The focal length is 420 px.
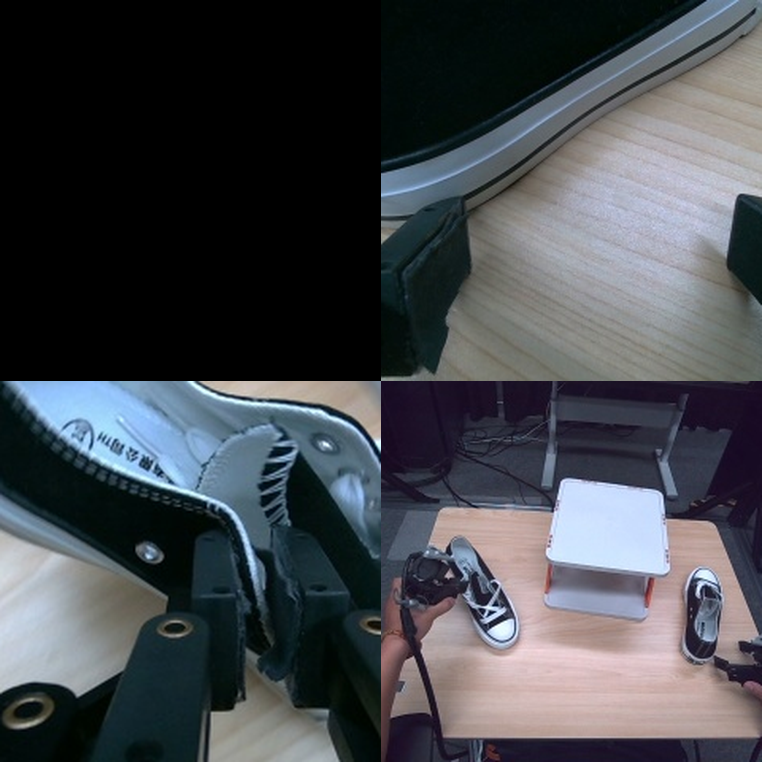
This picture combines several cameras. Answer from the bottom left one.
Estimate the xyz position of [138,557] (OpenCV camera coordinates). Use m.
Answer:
(-0.013, -0.004, 0.112)

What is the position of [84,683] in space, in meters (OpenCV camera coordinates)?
(-0.049, 0.052, 0.199)

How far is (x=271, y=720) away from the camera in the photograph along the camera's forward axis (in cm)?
18.9

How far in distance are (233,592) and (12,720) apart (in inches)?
1.71

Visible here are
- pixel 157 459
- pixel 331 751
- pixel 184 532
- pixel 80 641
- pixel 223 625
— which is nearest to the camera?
pixel 223 625

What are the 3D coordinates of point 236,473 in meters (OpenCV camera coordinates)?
(0.014, -0.029, 0.121)

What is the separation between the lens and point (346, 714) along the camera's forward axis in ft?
0.264

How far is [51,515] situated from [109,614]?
112 mm

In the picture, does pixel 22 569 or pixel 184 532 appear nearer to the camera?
pixel 184 532

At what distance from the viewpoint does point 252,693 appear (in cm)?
19.4

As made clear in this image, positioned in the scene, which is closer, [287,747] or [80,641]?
[287,747]

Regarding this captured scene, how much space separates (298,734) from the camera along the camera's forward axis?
0.612 ft

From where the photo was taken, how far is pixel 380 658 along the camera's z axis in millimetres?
67

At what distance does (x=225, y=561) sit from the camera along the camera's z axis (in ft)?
0.309

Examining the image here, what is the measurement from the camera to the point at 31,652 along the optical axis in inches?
8.07

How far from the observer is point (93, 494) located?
10.3 centimetres

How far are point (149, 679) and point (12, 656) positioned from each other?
0.161m

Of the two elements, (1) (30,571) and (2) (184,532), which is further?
(1) (30,571)

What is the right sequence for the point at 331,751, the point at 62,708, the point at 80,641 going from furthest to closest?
1. the point at 80,641
2. the point at 331,751
3. the point at 62,708

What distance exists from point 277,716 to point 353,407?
194 mm

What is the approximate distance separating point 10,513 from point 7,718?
0.062 meters

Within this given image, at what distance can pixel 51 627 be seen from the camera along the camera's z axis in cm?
21.0

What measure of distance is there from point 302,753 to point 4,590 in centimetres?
16.3
